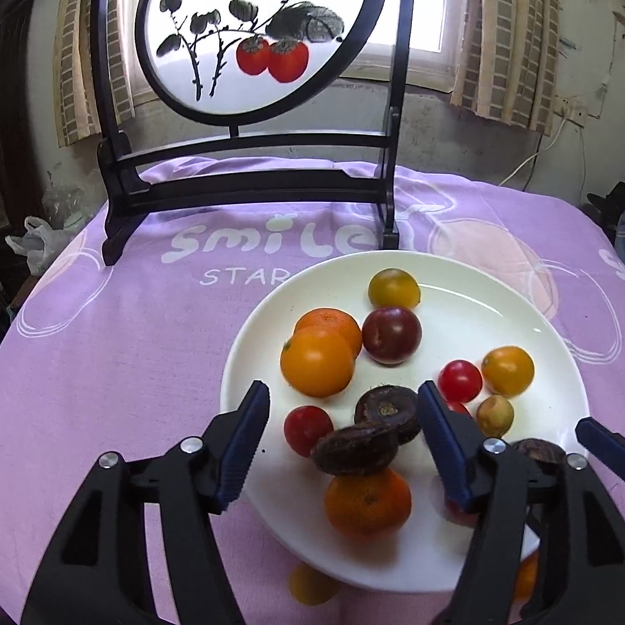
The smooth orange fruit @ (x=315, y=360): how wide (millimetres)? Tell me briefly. Measured across, the smooth orange fruit @ (x=315, y=360) comes to 42 millimetres.
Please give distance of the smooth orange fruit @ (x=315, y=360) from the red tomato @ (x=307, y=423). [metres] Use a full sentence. The Euclidean distance from the smooth orange fruit @ (x=315, y=360) to the red tomato @ (x=307, y=423) measures 0.036 metres.
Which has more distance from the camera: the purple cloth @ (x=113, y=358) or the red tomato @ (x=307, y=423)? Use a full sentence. In this photo, of the red tomato @ (x=307, y=423) and the purple cloth @ (x=113, y=358), the more distant one is the purple cloth.
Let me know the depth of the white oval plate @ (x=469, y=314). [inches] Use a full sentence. In camera coordinates, the white oval plate @ (x=469, y=314) has a depth of 9.6 inches.
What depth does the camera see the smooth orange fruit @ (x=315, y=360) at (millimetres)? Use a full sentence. In this image, the depth of the smooth orange fruit @ (x=315, y=360) is roughly 169 millimetres.
